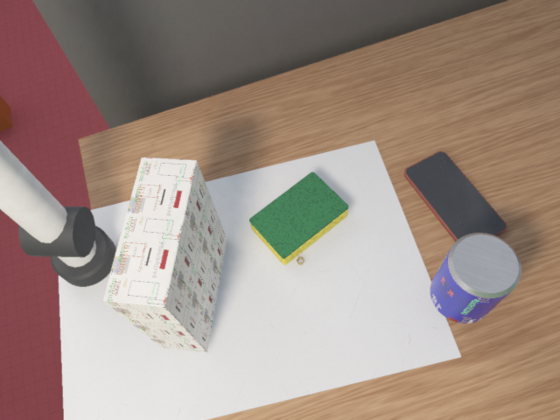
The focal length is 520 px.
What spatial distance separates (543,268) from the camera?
66.4 cm

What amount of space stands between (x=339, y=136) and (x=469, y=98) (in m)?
0.20

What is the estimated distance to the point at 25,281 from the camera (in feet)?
5.37

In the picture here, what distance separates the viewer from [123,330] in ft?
2.16

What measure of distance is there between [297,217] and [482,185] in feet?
0.85

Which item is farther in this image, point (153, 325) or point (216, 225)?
point (216, 225)

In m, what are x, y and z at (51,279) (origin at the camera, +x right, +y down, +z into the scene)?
(-0.740, 0.225, 1.633)

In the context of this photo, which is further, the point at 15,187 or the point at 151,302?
the point at 15,187

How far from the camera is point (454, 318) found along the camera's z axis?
2.046 ft

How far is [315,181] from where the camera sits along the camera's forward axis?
70.6 cm

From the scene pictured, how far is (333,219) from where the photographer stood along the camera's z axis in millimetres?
680

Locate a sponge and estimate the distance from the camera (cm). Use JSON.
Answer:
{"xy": [298, 218], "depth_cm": 68.3}

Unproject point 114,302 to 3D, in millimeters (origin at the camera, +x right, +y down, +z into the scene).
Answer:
(-153, 85, 467)

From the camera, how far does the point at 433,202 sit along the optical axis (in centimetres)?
70.6

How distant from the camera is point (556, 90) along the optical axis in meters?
0.79

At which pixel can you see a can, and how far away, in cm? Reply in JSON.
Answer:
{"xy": [474, 277], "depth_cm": 54.9}

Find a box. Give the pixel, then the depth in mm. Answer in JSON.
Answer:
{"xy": [169, 256], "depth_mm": 483}

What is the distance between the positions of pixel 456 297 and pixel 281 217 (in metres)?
0.24

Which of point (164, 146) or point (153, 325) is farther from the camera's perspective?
point (164, 146)

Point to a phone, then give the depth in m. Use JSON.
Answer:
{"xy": [453, 198], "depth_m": 0.707}

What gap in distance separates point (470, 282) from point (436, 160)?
0.780 ft
